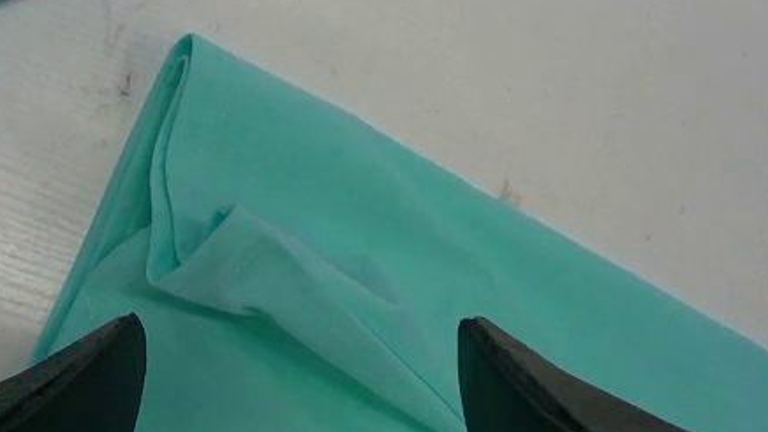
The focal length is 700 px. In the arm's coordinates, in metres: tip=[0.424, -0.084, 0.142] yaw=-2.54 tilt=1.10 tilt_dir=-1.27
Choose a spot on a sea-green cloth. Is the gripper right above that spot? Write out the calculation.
Sea-green cloth: at (300, 261)
Going straight down, the gripper lands at: (149, 335)
Gap right in the picture ≈ 0.050 m
Gap up in the picture ≈ 0.029 m
Picture right, in the arm's axes = (cos(yaw), sin(yaw)) = (cos(-2.54), sin(-2.54)) = (-0.824, -0.566)
Picture up, in the arm's axes = (-sin(yaw), cos(yaw)) = (0.566, -0.824)
Move = gap right · picture right + gap up · picture up = 0.050 · (-0.824, -0.566) + 0.029 · (0.566, -0.824) = (-0.025, -0.052) m
Target = tip + move = (0.424, -0.084) + (-0.025, -0.052) = (0.399, -0.136) m
Distance to move = √((-0.025)² + (-0.052)²) = 0.058 m
Lined up (within 0.02 m)? 0.058 ≥ 0.02, so no
